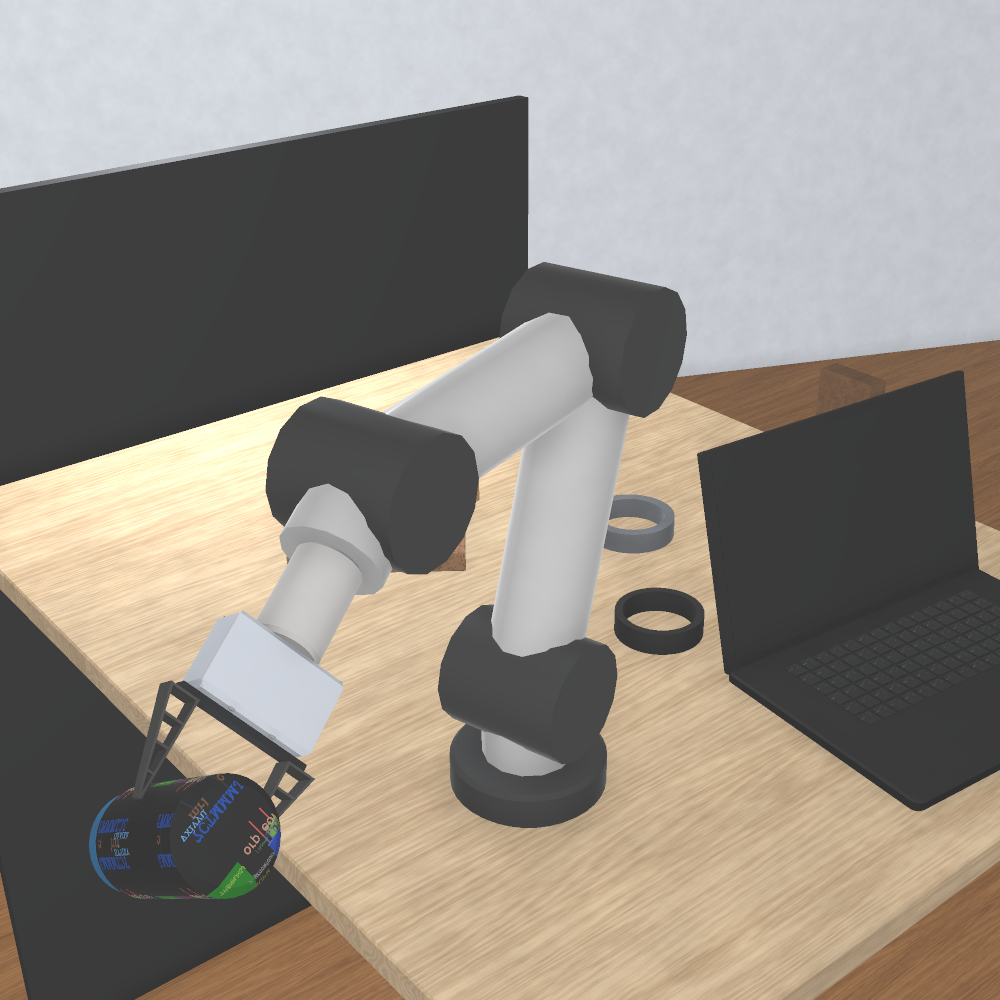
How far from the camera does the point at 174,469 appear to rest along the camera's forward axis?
1.82 m

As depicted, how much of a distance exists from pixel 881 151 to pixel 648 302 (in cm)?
348.8

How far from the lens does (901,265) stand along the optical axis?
4500mm

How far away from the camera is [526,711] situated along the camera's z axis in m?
1.16

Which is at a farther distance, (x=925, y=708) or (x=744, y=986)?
(x=925, y=708)

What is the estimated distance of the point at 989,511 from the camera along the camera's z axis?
3.65 m

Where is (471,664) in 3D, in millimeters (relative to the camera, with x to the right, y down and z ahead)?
(-24, 136, 1188)

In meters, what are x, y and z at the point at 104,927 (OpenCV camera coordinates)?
(-0.591, 0.639, 2.147)

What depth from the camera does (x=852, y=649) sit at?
1.42 meters

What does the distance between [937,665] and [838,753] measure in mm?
179

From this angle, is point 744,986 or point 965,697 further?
point 965,697

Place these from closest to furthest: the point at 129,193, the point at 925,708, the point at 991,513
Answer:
1. the point at 925,708
2. the point at 129,193
3. the point at 991,513

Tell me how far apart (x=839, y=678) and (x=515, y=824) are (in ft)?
1.22

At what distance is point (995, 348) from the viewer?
4657mm

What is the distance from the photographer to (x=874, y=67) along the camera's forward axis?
4180 mm

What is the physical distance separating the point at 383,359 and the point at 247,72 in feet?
6.29

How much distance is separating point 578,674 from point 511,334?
28.0 centimetres

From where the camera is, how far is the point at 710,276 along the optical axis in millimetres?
4340

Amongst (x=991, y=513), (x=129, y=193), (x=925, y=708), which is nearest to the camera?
(x=925, y=708)

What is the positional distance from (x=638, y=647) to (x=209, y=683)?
0.62m

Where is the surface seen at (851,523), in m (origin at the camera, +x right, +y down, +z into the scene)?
(0.355, 0.024, 1.449)

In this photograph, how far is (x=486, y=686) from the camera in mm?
1178

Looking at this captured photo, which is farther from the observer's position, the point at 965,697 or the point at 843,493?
the point at 843,493
